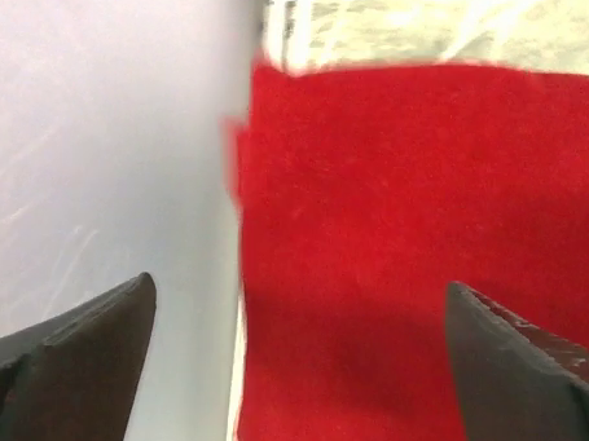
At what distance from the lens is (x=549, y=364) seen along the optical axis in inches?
3.28

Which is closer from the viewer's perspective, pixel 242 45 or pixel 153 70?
pixel 153 70

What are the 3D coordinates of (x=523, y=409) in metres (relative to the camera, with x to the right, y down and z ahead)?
(0.042, 0.034, 0.089)

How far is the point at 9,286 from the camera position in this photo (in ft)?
0.672

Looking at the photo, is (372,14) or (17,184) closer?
(17,184)

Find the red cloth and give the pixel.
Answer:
(489,255)

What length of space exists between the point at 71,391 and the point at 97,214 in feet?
0.515

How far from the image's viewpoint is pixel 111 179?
0.831 feet

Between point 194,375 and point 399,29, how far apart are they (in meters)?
0.250

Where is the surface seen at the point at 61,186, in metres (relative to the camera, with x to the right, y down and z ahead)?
(-0.102, -0.015, 0.226)

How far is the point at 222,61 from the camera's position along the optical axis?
1.112 feet

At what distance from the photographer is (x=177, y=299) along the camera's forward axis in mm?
304

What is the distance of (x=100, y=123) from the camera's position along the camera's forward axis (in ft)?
0.805

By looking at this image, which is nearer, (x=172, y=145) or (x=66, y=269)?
(x=66, y=269)

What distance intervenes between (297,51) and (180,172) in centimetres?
11.4

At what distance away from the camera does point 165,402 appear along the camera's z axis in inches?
11.68

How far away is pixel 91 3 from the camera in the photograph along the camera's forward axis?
0.779 feet

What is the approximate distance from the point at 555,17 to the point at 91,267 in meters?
0.275
